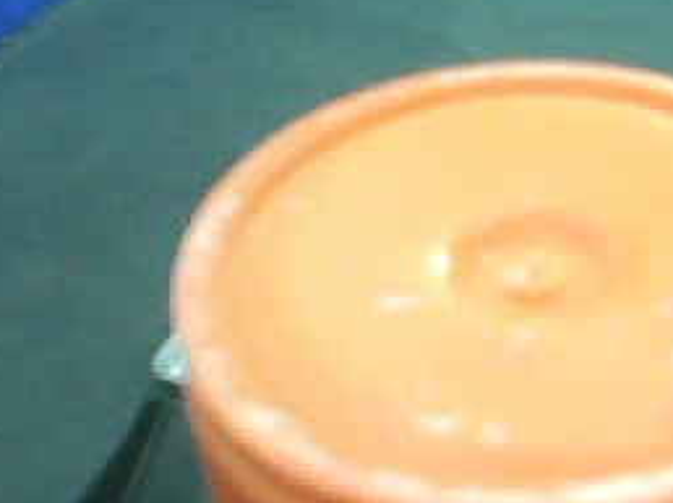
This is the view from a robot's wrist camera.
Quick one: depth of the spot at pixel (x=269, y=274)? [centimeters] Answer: 8.5 cm
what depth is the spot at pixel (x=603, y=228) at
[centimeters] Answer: 8.4 cm
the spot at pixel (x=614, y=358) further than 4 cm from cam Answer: yes
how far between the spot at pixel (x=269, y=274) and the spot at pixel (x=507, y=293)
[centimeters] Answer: 1.5 cm
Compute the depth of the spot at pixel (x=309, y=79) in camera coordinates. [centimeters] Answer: 82.1 cm
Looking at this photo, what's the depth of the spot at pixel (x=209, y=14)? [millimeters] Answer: 920 mm
